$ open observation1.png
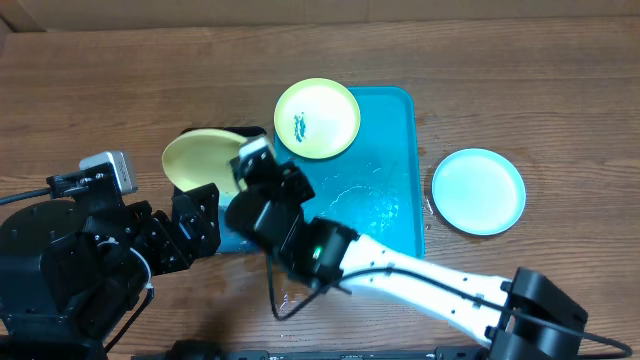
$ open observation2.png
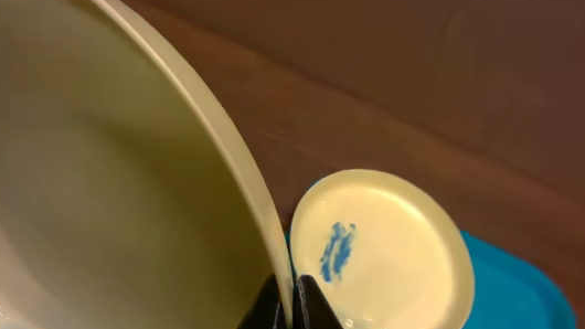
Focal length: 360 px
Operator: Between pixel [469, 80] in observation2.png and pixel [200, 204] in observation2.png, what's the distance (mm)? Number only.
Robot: 477
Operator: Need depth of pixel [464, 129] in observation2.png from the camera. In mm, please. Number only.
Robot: 524
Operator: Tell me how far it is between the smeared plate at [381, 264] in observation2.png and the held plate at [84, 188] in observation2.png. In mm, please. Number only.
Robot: 303
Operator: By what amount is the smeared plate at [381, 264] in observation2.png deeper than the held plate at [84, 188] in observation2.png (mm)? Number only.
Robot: 243
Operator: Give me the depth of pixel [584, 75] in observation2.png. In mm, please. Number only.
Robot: 427
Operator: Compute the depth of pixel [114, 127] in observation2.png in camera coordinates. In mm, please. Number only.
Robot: 104
